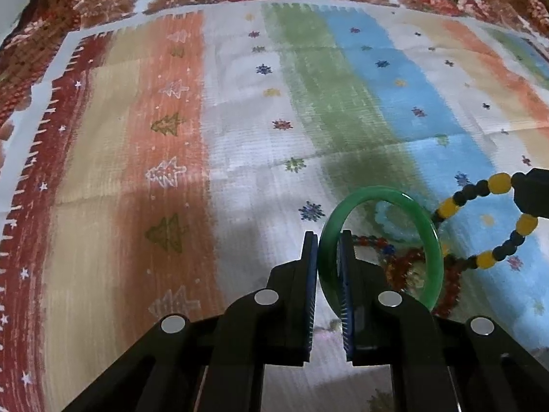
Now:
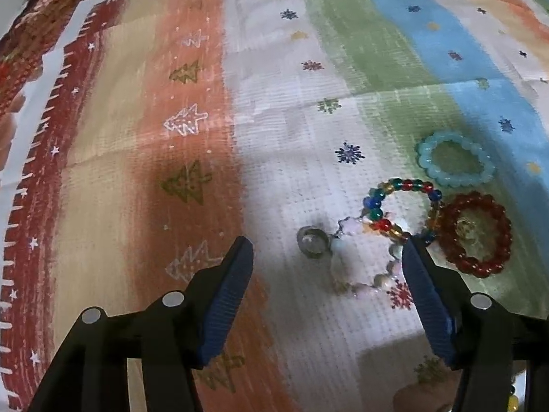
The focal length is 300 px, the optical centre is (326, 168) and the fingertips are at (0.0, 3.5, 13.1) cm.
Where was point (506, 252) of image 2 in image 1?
[454, 299]
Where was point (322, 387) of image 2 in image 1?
out of view
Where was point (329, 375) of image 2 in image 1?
[292, 403]
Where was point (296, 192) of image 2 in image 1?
[263, 246]
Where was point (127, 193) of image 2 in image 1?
[113, 237]
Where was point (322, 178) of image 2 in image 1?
[287, 235]
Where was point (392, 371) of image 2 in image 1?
[347, 401]
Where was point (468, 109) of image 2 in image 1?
[426, 167]
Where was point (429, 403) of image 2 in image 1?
out of view
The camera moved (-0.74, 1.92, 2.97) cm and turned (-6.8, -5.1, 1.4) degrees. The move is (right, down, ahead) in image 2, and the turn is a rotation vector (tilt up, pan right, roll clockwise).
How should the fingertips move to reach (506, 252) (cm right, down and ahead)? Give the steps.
Same point in image 1: (454, 299)
Lens distortion: too large to triangulate
Depth by eye ≈ 20.7 cm
Right of the camera ≈ 14.8 cm
Down from the camera ≈ 6.8 cm
Offset = (right, down, depth) - fingertips = (14.8, 6.8, 20.7) - (0.0, 3.5, 13.1) = (14.8, 3.3, 7.6) cm
Between the fingers? no
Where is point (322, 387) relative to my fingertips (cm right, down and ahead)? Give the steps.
Same point in image 1: out of view, so can't triangulate
Depth by eye ≈ 14.6 cm
Right of the camera ≈ -0.3 cm
Down from the camera ≈ 13.3 cm
Offset = (right, down, depth) - fingertips = (-0.3, 13.3, 14.6) - (0.0, 3.5, 13.1) = (-0.3, 9.8, 1.5) cm
Between the fingers? no
